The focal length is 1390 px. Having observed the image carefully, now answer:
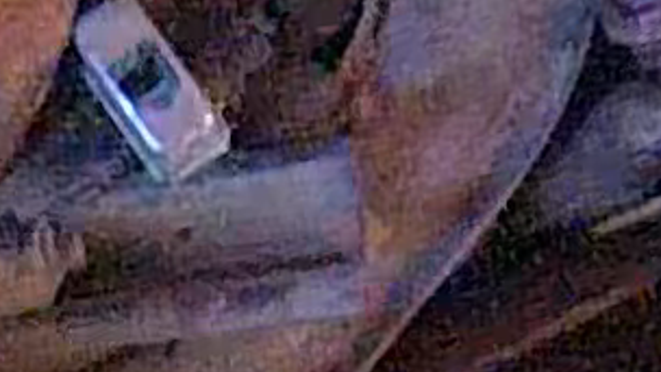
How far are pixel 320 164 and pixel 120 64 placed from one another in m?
0.090

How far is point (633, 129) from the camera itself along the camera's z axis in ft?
2.003

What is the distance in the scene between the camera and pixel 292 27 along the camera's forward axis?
582 mm

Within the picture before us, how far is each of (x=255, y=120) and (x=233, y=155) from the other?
20mm

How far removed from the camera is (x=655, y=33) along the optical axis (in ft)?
1.941

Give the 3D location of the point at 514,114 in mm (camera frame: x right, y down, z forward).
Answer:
(78, -30, 605)

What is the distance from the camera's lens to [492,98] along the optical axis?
60.1 cm

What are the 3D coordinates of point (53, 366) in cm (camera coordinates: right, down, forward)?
(-11.4, 7.4, 56.1)

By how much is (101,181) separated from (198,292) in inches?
2.38

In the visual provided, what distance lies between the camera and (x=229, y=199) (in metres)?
0.548

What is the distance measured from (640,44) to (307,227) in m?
0.161

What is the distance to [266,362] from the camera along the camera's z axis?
1.891 feet

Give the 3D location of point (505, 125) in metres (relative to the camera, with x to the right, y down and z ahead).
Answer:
(0.074, -0.026, 0.604)

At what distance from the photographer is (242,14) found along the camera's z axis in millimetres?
572

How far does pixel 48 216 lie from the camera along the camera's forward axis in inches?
21.66

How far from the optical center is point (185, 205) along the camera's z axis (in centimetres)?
54.5
